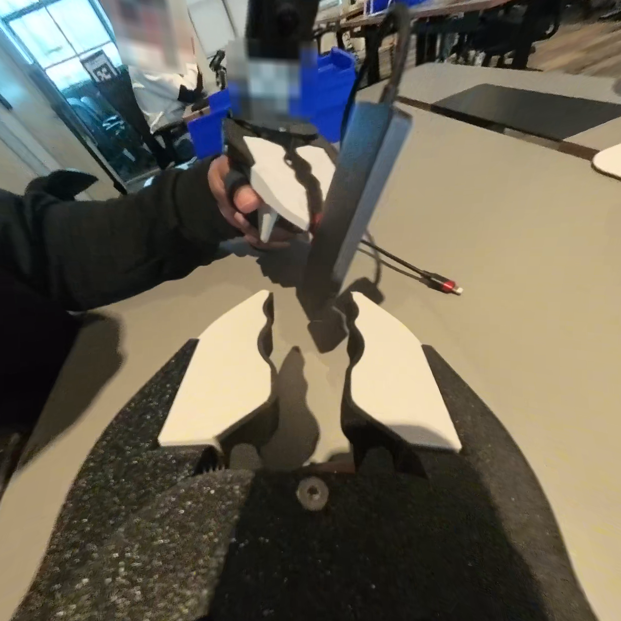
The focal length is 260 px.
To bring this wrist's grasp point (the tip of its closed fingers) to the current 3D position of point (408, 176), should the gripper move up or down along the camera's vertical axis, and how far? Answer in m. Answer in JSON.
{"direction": "up", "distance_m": 0.160}

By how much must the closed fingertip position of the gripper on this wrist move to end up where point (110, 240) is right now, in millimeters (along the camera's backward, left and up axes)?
(-148, 223, 67)

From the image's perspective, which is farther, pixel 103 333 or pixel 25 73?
pixel 25 73

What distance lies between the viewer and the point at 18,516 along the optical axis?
7.26 inches

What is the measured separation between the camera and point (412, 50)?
10.162 feet

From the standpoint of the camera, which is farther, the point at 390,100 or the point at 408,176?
the point at 408,176

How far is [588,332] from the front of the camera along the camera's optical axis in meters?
0.161

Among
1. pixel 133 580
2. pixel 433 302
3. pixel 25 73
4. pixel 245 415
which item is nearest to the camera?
pixel 133 580

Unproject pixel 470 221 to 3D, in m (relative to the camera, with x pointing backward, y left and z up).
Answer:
(-0.251, -0.154, 0.086)

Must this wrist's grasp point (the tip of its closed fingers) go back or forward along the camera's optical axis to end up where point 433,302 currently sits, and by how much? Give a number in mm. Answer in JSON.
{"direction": "forward", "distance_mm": 62}

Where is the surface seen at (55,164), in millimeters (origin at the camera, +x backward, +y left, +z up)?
(-2424, 2370, 1359)

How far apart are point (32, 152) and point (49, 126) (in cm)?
73.5

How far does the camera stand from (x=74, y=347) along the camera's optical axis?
293mm

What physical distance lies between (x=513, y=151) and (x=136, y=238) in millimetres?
447

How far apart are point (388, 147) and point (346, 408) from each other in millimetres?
101

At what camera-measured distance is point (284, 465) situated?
16.0 centimetres

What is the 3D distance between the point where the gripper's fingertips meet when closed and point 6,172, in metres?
3.221

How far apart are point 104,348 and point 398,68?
1.105 feet

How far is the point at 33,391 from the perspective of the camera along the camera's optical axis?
0.249 meters

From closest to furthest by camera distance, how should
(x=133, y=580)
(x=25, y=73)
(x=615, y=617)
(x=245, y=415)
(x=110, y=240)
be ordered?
1. (x=133, y=580)
2. (x=245, y=415)
3. (x=615, y=617)
4. (x=110, y=240)
5. (x=25, y=73)

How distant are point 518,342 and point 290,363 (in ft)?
0.512

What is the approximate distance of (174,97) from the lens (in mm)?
1626

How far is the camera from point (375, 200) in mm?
118

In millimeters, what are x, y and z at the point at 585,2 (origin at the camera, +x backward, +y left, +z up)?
(-3156, -3328, 3728)

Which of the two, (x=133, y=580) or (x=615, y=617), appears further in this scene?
(x=615, y=617)

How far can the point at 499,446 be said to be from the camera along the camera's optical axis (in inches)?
2.37

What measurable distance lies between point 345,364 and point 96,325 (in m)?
0.304
